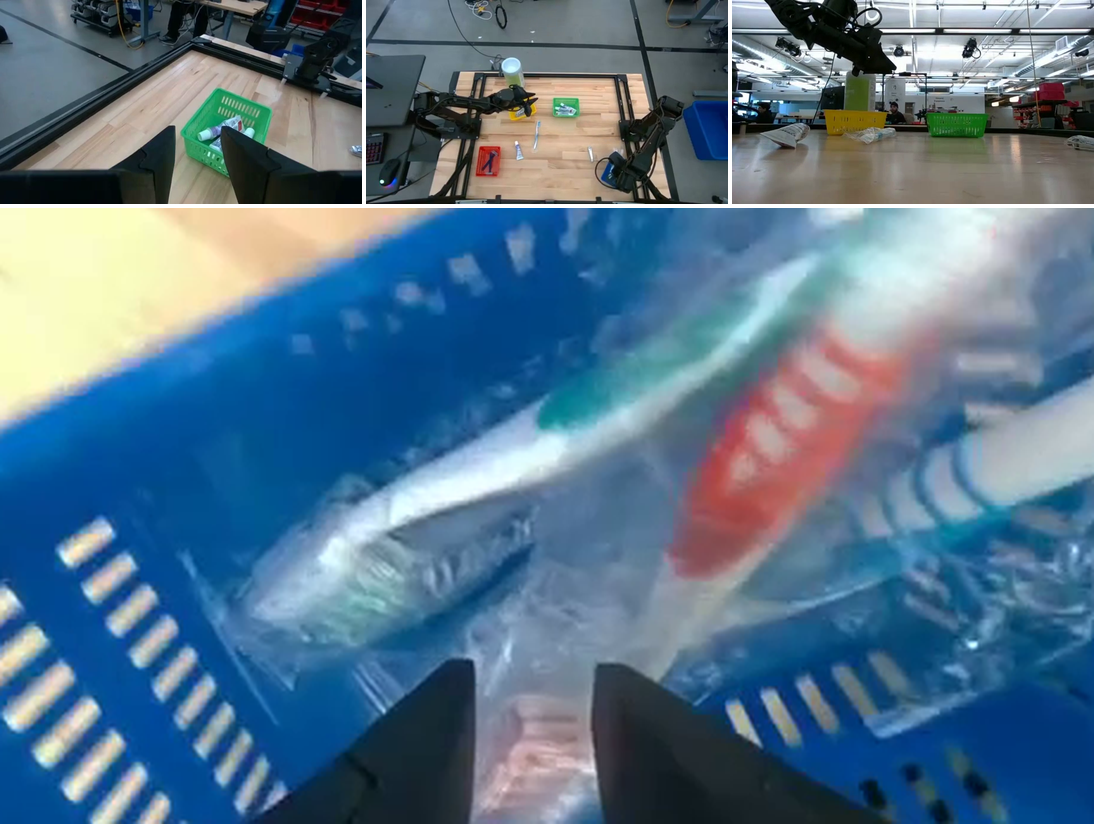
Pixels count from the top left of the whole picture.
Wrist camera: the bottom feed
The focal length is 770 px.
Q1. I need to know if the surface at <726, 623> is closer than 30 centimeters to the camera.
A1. yes

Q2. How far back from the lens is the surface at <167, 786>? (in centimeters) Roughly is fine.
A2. It's 12 centimeters away.

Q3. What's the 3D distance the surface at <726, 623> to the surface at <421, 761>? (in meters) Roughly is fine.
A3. That's roughly 0.08 meters.

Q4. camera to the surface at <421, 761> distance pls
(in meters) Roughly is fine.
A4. I'd say 0.07 meters.

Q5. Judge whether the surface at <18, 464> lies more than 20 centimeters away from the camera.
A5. no

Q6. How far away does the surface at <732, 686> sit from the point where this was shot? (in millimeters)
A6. Estimated at 145 millimeters.

